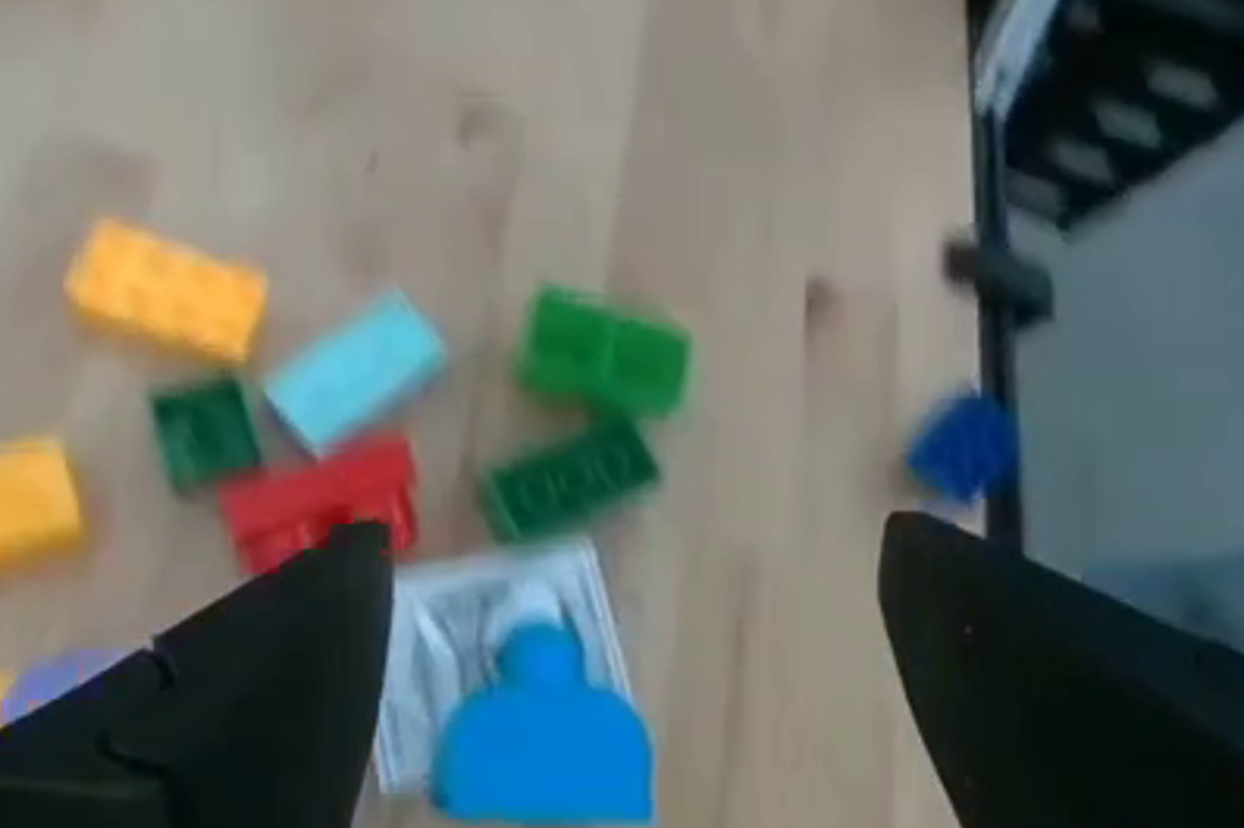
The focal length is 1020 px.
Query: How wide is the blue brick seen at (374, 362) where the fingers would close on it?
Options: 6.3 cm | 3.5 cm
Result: 3.5 cm
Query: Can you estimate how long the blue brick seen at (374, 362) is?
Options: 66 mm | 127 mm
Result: 66 mm
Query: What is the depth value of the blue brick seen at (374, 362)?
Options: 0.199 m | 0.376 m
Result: 0.376 m
